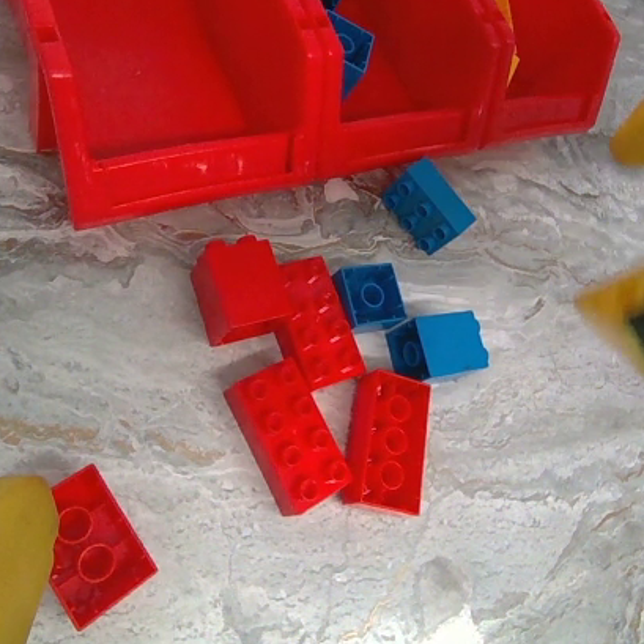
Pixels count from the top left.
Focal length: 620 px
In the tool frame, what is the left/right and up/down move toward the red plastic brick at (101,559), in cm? Aligning the claw with the red plastic brick at (101,559) in gripper coordinates takes 9.4 centimetres to the left and 11.8 centimetres down.
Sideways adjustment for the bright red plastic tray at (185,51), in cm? Compared with the fingertips, the bright red plastic tray at (185,51) sits off to the side by 9.9 centimetres to the left.
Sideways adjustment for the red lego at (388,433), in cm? Compared with the fingertips, the red lego at (388,433) sits off to the side by 1.4 centimetres to the right.
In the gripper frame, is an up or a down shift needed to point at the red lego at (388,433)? In gripper coordinates, the vertical direction toward the red lego at (388,433) is down.
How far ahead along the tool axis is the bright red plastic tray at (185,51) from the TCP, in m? Along the tool axis, the bright red plastic tray at (185,51) sits beyond the tool tip by 0.297 metres.
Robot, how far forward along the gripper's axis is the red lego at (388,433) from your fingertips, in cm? In the pointing direction, the distance still to close between the jaws and the red lego at (388,433) is 16.8 centimetres.
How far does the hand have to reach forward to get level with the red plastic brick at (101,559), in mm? Moving straight along its axis, the tool tip reaches the level of the red plastic brick at (101,559) after 88 millimetres.
